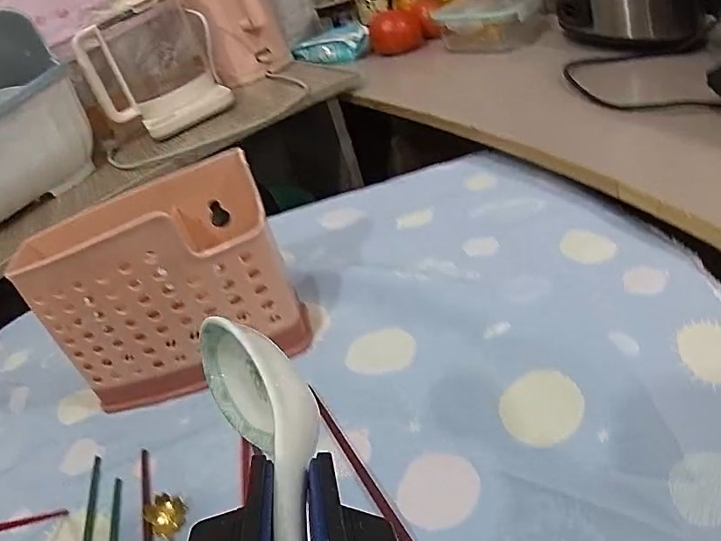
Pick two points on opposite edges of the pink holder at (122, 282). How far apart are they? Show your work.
Physical span ≈ 15.9 cm
Opposite edges: (117, 196), (194, 390)
Span in the image = √((194 - 117)² + (390 - 196)²) = 209 px
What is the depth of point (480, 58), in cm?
68.6
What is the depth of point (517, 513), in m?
0.255
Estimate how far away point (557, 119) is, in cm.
48.5
